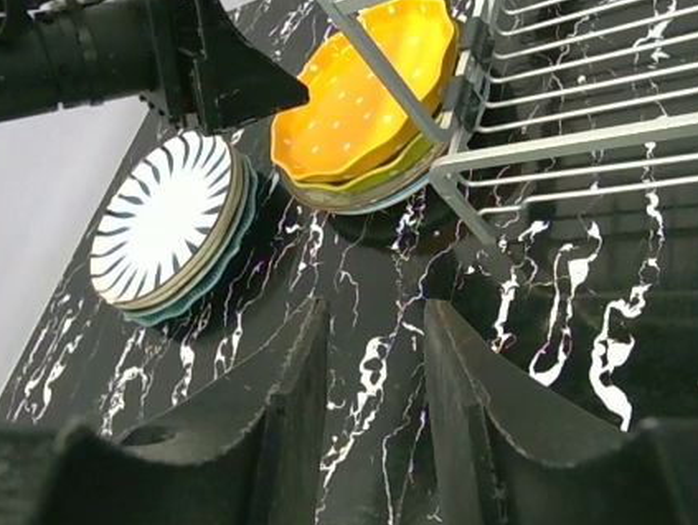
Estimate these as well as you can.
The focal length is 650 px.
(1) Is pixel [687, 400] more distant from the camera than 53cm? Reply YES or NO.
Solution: NO
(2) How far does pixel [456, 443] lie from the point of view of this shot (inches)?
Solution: about 3.3in
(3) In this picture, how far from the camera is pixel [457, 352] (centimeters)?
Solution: about 10.5cm
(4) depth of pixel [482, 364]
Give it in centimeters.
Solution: about 10.0cm
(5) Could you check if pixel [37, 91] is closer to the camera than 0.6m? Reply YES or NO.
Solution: YES
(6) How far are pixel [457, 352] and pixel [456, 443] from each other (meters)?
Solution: about 0.025m
